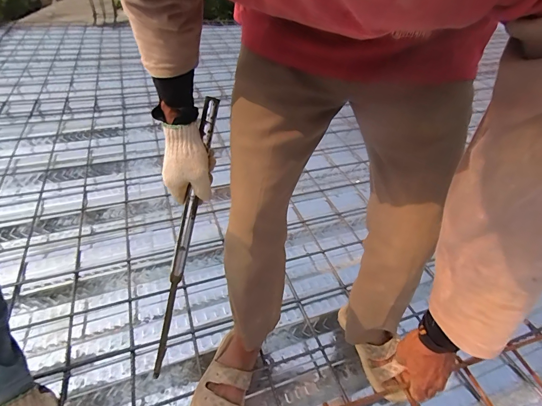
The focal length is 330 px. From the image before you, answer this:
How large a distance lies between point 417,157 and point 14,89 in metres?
2.64

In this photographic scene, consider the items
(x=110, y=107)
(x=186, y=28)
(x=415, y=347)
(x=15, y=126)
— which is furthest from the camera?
(x=110, y=107)

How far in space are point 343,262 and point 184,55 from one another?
0.99 m

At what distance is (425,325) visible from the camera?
0.49 metres

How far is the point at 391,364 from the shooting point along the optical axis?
801 millimetres

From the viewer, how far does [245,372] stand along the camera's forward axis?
74.4 cm

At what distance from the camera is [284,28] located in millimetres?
483

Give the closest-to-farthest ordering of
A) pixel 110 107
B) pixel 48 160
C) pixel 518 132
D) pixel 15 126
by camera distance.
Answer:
pixel 518 132, pixel 48 160, pixel 15 126, pixel 110 107

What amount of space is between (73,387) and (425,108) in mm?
946

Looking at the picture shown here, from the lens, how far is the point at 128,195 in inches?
54.06

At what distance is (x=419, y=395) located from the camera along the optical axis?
546 millimetres

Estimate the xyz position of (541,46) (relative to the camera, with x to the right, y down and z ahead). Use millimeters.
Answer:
(179, -104, 215)

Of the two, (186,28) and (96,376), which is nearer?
(186,28)

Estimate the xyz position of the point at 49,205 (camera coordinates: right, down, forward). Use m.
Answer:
(-0.874, 0.011, 1.311)

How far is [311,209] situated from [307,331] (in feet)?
1.82

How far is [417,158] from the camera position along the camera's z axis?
0.49 metres

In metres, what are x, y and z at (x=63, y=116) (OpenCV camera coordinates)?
(-1.201, -0.500, 1.918)

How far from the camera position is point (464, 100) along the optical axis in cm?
46.7

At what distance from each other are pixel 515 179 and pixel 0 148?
6.653 feet

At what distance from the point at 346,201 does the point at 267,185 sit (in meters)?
1.07

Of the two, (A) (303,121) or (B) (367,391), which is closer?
(A) (303,121)

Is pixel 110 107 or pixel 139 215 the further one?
pixel 110 107

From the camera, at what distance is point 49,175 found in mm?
1464
